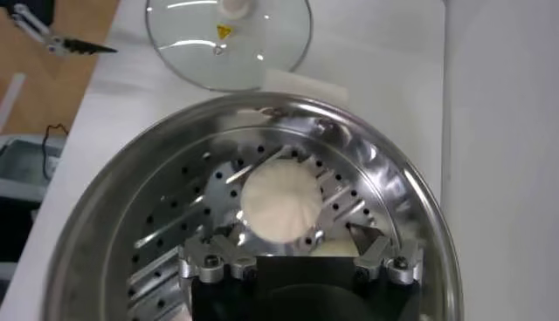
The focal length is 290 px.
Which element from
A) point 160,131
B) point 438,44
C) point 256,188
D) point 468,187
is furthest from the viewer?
point 438,44

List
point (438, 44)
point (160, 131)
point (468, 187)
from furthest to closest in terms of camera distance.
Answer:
point (438, 44) > point (468, 187) > point (160, 131)

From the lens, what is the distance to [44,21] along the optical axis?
0.36 meters

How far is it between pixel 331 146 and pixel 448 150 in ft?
1.01

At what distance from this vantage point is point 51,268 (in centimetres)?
18.4

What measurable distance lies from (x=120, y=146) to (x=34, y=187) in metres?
0.65

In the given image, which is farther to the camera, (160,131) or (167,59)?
(167,59)

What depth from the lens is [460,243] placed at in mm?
430

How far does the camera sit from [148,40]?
47.0cm

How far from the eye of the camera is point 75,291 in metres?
0.20

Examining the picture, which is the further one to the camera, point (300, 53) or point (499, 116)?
point (300, 53)

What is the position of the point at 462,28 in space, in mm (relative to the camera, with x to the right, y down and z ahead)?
(336, -249, 529)

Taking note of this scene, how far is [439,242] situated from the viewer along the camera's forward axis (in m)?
0.23

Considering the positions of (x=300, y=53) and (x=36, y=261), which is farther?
(x=300, y=53)

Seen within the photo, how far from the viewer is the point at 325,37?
0.52m

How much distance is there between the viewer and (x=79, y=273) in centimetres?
20.5

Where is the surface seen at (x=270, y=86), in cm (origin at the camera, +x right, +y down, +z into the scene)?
(-1.1, -6.8, 25.8)

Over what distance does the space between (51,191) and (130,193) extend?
242 millimetres

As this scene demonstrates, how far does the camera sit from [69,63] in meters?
1.18

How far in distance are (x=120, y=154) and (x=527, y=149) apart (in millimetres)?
451

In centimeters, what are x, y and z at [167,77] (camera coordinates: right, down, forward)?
(-18.6, -13.7, 45.9)

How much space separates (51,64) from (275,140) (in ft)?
4.39

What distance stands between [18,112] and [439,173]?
1452 millimetres
